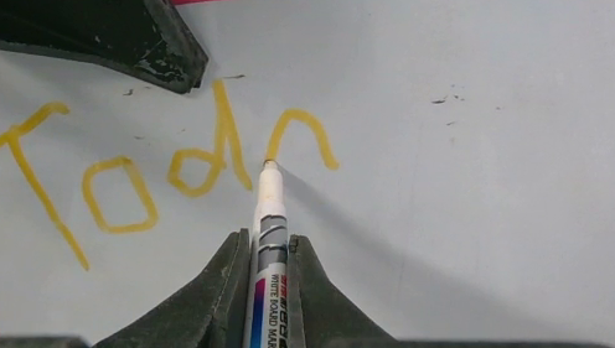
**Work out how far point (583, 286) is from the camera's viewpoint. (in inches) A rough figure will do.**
9in

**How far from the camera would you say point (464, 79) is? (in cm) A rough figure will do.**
17cm

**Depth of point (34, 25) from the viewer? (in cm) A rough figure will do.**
14cm

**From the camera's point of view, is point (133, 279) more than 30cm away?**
no

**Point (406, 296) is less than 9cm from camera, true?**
no

